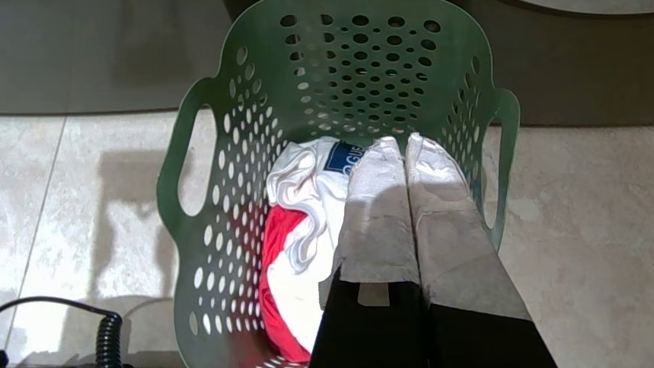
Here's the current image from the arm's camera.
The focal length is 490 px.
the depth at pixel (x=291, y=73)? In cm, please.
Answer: 61 centimeters
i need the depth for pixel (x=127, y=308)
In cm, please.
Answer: 72 centimeters
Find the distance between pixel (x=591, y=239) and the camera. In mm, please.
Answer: 689 millimeters
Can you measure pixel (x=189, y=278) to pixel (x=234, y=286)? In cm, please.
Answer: 11 centimeters
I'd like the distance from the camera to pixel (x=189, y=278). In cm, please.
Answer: 43 centimeters
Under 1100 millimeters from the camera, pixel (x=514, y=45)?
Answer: Yes
